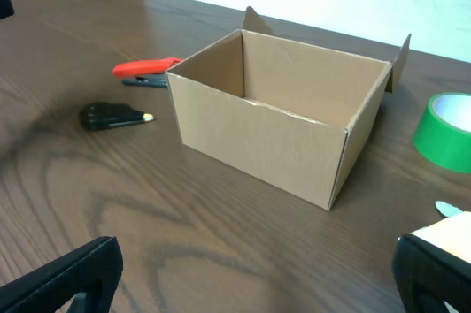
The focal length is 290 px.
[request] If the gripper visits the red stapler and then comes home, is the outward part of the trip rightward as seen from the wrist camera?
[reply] no
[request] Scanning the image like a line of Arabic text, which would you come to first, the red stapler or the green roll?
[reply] the green roll
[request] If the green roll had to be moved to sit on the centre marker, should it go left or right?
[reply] left
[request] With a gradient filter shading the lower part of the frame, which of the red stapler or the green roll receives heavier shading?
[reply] the green roll
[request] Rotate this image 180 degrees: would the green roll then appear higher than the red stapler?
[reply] yes
